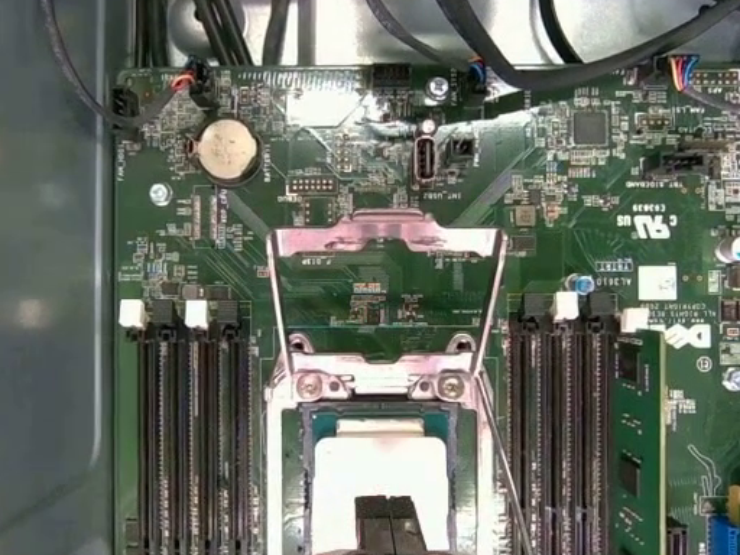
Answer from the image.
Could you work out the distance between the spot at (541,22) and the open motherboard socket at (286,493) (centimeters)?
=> 18.9 cm
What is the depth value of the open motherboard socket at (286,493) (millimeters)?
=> 190 mm
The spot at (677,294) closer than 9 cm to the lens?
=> no
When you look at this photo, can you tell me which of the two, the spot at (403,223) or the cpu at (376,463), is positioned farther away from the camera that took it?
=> the cpu at (376,463)
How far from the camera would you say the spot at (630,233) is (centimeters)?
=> 19.6 cm
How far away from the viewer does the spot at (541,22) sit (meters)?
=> 0.209 m
